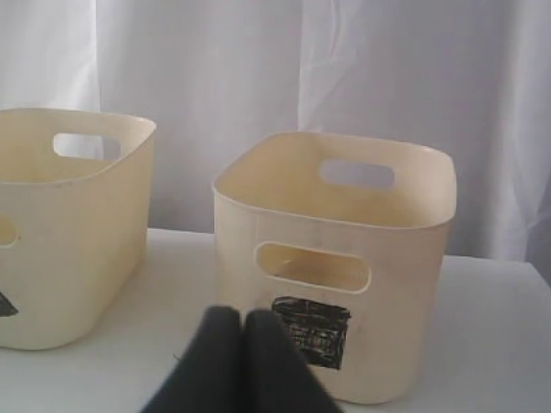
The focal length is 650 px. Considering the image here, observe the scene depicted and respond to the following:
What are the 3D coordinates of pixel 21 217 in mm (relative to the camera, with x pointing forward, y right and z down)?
(397, -157, 7)

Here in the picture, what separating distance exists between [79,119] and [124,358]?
0.24 metres

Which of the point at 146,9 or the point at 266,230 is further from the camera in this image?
the point at 146,9

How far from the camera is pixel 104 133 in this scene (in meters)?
0.59

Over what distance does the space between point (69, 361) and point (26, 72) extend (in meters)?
0.34

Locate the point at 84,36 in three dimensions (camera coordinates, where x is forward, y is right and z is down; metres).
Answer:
(0.635, -0.191, -0.170)

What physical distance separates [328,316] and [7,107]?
1.503ft

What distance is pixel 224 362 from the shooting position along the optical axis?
0.10 meters

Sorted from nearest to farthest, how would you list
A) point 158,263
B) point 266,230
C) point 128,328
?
point 266,230 → point 128,328 → point 158,263

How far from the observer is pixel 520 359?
48.0 cm

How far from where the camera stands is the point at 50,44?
0.64 metres

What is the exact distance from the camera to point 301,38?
608 mm

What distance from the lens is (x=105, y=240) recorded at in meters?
0.46

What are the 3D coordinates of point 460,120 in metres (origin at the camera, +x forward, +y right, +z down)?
(0.618, 0.174, -0.081)

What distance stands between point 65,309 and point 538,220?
436mm

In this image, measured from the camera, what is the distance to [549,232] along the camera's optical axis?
630 mm

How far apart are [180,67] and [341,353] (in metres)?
0.35

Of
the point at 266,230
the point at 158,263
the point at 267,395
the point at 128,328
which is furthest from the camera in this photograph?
the point at 158,263

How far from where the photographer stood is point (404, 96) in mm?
616

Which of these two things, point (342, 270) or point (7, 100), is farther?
point (7, 100)

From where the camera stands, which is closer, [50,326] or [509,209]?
[50,326]

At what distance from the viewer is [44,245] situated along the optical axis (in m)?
0.41

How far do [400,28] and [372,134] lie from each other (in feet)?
0.34
